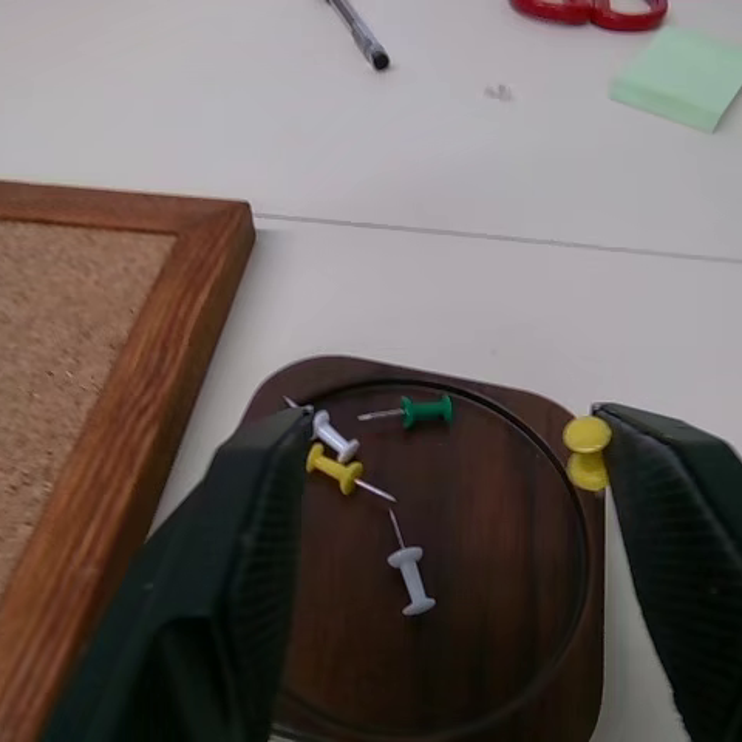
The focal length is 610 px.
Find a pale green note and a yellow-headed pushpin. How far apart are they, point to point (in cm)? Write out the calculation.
Pale green note: at (687, 78), depth ~ 28.8 cm
Yellow-headed pushpin: at (347, 475), depth ~ 14.3 cm
Offset in the image plane ~ 22.4 cm
Depth offset = 28.8 - 14.3 = 14.5 cm
Straight-line distance = sqrt(offset in the image plane**2 + depth offset**2) = sqrt(22.4**2 + 14.5**2) = 26.7 cm
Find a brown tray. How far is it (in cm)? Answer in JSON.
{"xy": [501, 663], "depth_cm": 12.3}
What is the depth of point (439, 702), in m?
0.12
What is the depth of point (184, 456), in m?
0.16
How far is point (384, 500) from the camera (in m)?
0.14
